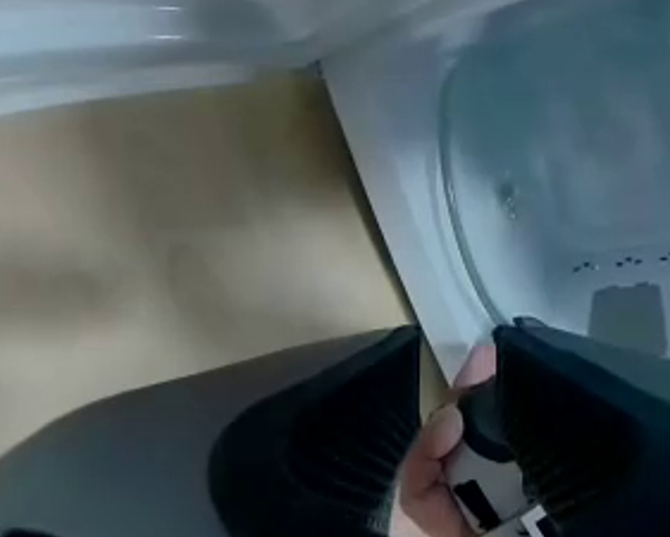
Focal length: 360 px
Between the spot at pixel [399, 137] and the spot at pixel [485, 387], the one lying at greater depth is the spot at pixel [399, 137].
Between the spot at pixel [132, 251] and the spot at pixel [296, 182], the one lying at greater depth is the spot at pixel [296, 182].
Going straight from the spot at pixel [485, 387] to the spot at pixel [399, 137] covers 0.139 m.
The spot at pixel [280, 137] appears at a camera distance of 0.198 m.
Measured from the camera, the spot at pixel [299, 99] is 0.203 m away.
